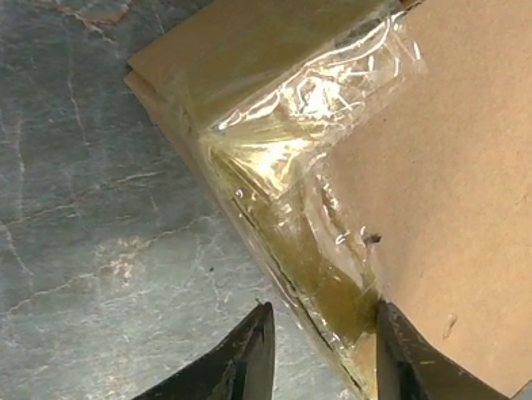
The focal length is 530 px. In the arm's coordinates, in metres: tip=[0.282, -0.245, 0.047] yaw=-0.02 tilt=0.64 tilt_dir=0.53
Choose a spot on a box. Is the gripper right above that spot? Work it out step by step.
Box: pixel (447, 187)
Going straight down, the gripper lands at: (322, 320)
Offset right in the picture ≈ 0.030 m
Offset up in the picture ≈ 0.039 m
Picture right, in the arm's axes = (cos(yaw), sin(yaw)) = (cos(-0.02), sin(-0.02)) = (1.000, -0.020)
Picture up, in the arm's axes = (-sin(yaw), cos(yaw)) = (0.020, 1.000)
Move = offset right × picture right + offset up × picture up = 0.030 × (1.000, -0.020) + 0.039 × (0.020, 1.000) = (0.031, 0.038) m
New position = tip + move = (0.282, -0.245) + (0.031, 0.038) = (0.313, -0.207) m
Length of the move = √(0.031² + 0.038²) = 0.049 m
Lined up (within 0.02 m)? 0.049 ≥ 0.02, so no
